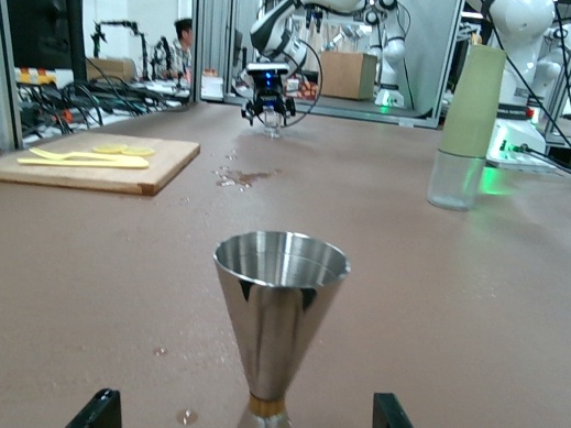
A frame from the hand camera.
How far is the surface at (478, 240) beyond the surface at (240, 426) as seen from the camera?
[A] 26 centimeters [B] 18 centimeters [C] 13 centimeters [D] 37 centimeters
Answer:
D
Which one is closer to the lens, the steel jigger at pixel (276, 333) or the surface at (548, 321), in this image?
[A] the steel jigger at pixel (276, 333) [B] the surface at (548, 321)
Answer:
A
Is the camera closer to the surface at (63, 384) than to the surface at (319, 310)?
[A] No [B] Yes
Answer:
A
